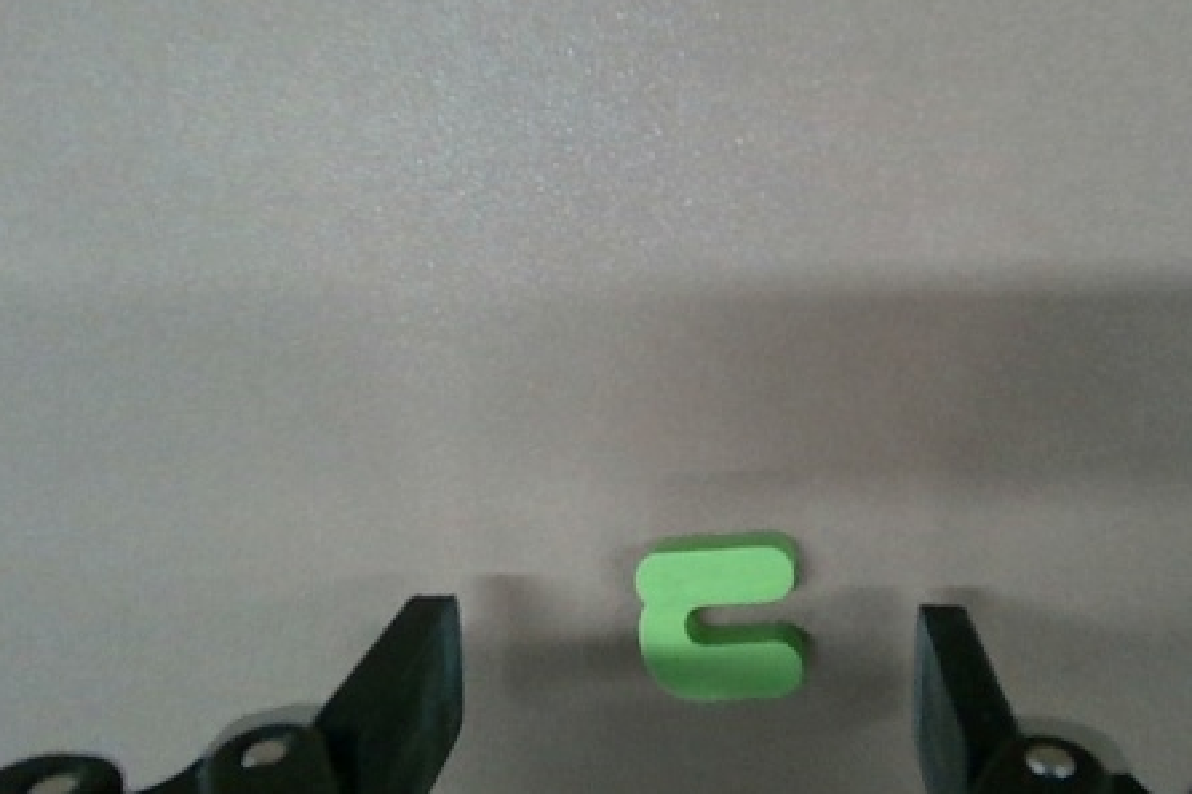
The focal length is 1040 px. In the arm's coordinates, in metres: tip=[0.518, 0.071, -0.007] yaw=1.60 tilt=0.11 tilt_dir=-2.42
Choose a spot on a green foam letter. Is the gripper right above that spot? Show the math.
Green foam letter: at (704, 664)
Where the gripper would land: (686, 673)
Error right in the image: about 0.004 m
Error up in the image: about 0.004 m
Image right, in the arm's axes = (cos(yaw), sin(yaw)) = (cos(1.60), sin(1.60)) = (-0.029, 1.000)
Image up, in the arm's axes = (-sin(yaw), cos(yaw)) = (-1.000, -0.029)
Move = error right * image right + error up * image up = 0.004 * (-0.029, 1.000) + 0.004 * (-1.000, -0.029) = (-0.004, 0.004) m
Goal = tip + move = (0.518, 0.071) + (-0.004, 0.004) = (0.514, 0.075) m
Distance to move = sqrt((-0.004)^2 + 0.004^2) = 0.006 m
Lined up (within 0.02 m)? 0.006 < 0.02, so yes
